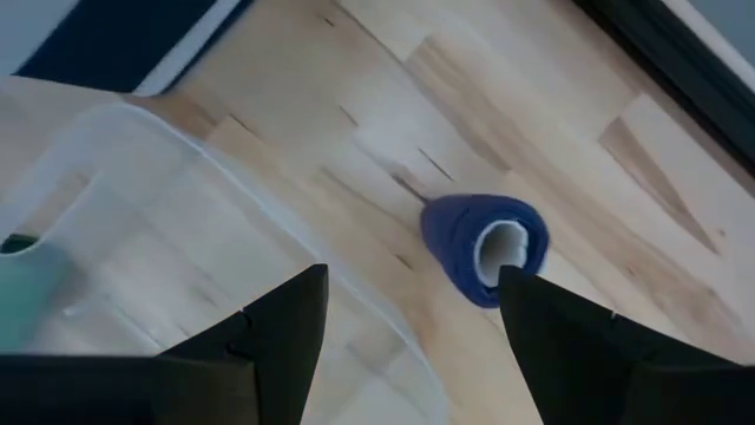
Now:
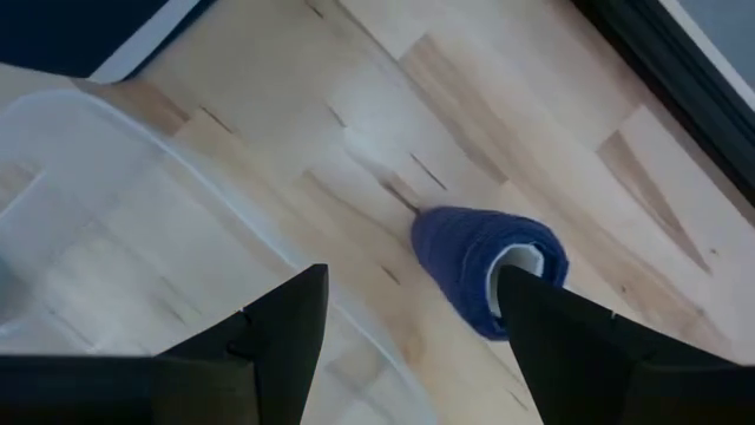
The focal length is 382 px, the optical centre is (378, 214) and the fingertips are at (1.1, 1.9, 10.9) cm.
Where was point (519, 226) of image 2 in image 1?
[504, 204]
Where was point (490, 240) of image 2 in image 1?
[477, 217]
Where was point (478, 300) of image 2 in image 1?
[467, 269]
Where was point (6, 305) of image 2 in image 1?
[69, 291]
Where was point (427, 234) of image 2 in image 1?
[435, 222]
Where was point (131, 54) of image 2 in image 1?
[168, 69]
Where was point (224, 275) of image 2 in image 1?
[252, 264]
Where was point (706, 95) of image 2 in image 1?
[704, 78]
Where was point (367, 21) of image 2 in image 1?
[374, 28]
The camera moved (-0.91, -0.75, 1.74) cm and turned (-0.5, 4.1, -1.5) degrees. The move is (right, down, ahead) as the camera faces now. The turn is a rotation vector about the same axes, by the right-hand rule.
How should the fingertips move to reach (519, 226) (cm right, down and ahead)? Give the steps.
In image 1: (504, 204)
Lens distortion: small
Without the rotation = (504, 204) rotated by (0.5, -4.1, 1.5) degrees = (475, 204)
Shift in x = 475 - 519 = -44 px
Pixels from centre = 475 - 378 = 97 px
Depth = (focal length * move right - pixels from centre * move ahead) / shift = (382 * (-0.91) - 97 * 1.74) / (-44) = (-347.62 - 168.78) / (-44) = -516.4 / (-44) = 11.7 cm
Right of the camera = (x - centre x) * depth / focal length = (519 - 378) * 11.7 / 382 = 4.3 cm
Down from the camera = (y - centre y) * depth / focal length = (226 - 214) * 11.7 / 382 = 0.4 cm
Offset = (right, down, depth) - fingertips = (4.3, 0.4, 11.7) - (1.1, 1.9, 10.9) = (3.2, -1.5, 0.8) cm
Is that point where the fingertips would close? maybe
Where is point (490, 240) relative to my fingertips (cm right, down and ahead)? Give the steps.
In image 1: (477, 217)
Lens distortion: small
Without the rotation = (477, 217) rotated by (0.5, -4.1, 1.5) degrees = (448, 216)
Shift in x = 448 - 490 = -42 px
Pixels from centre = 448 - 378 = 70 px
Depth = (focal length * move right - pixels from centre * move ahead) / shift = (382 * (-0.91) - 70 * 1.74) / (-42) = (-347.62 - 121.8) / (-42) = -469.42 / (-42) = 11.2 cm
Right of the camera = (x - centre x) * depth / focal length = (490 - 378) * 11.2 / 382 = 3.3 cm
Down from the camera = (y - centre y) * depth / focal length = (240 - 214) * 11.2 / 382 = 0.8 cm
Offset = (right, down, depth) - fingertips = (3.3, 0.8, 11.2) - (1.1, 1.9, 10.9) = (2.2, -1.1, 0.3) cm
Is that point where the fingertips would close? maybe
